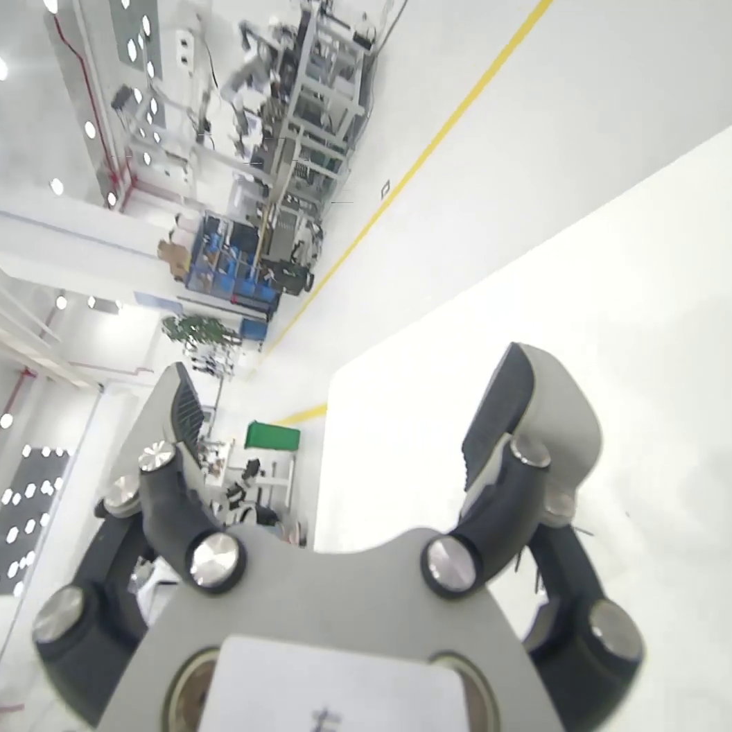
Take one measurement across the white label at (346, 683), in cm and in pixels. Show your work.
Actual size ≈ 3.5 cm
Edge pixels: (211, 683), (464, 683)
Apparent size = 464 - 211 = 253 px
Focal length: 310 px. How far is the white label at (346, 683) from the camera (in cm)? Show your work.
Distance from the camera = focal length * actual size / apparent size = 310 * 3.5 / 253 = 4.3 cm
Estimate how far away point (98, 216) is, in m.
4.808
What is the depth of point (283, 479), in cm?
282.5
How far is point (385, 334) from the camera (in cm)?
196.7
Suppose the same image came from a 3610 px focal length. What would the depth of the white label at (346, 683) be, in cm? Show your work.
Distance from the camera = focal length * actual size / apparent size = 3610 * 3.5 / 253 = 49.9 cm
